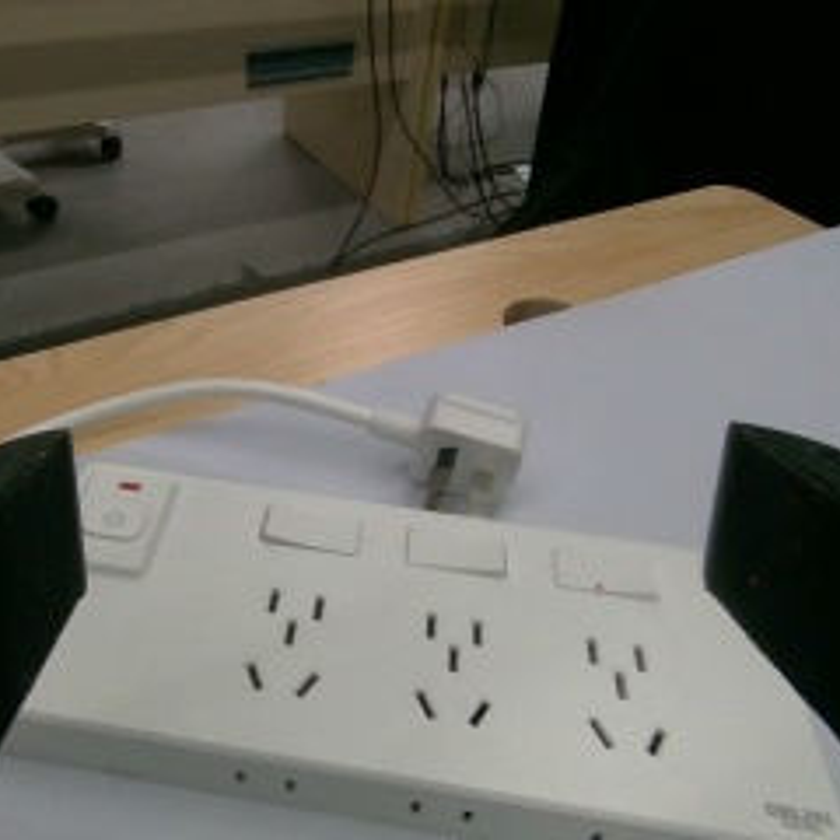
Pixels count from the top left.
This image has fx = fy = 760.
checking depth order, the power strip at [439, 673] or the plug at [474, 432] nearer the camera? power strip
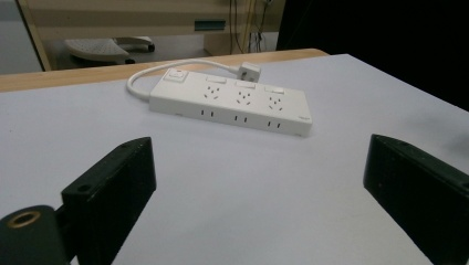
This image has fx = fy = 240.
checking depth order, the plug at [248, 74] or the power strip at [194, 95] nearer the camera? power strip
